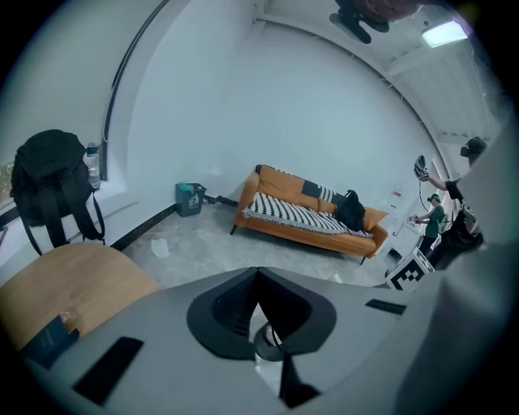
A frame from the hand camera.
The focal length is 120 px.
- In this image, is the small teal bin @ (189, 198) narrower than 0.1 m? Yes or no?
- No.
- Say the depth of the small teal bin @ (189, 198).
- 101.9 cm.
